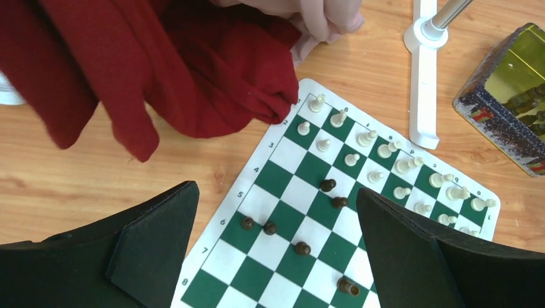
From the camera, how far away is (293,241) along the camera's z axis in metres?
0.33

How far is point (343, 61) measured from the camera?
1.330ft

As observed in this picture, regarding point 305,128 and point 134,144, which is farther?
point 305,128

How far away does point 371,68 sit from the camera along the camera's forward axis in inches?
16.18

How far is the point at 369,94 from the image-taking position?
1.308ft

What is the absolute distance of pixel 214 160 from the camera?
33.6 cm

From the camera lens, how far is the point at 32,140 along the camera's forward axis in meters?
0.31

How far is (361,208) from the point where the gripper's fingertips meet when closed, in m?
0.04

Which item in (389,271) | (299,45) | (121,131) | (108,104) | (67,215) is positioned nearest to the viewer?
(389,271)

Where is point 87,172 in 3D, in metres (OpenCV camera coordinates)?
(-0.214, 0.018, 0.308)

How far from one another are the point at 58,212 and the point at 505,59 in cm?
67.2

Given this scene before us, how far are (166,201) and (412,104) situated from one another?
0.39 metres

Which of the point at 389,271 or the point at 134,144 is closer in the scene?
the point at 389,271

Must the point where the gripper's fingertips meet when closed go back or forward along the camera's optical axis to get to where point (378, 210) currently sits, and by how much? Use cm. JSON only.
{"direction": "back", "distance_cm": 3.2}

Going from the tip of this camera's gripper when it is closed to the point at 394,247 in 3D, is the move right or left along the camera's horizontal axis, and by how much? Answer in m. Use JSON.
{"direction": "right", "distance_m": 0.043}

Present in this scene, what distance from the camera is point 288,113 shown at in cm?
35.2

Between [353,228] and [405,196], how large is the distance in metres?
0.09

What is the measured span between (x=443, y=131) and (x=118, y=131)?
1.359 feet

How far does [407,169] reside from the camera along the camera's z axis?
1.216ft

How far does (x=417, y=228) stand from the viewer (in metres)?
0.09

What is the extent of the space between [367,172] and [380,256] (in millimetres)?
264

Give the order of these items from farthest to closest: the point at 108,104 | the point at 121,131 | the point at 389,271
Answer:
1. the point at 121,131
2. the point at 108,104
3. the point at 389,271

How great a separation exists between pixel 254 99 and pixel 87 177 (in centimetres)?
20.6

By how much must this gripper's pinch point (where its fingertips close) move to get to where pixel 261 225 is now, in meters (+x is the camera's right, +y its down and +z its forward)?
(-0.018, 0.062, 0.176)

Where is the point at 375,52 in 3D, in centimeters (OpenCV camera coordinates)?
(14.8, -15.8, 42.0)

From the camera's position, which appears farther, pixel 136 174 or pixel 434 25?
pixel 434 25

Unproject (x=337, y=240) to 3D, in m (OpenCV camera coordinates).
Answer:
(0.072, 0.102, 0.335)
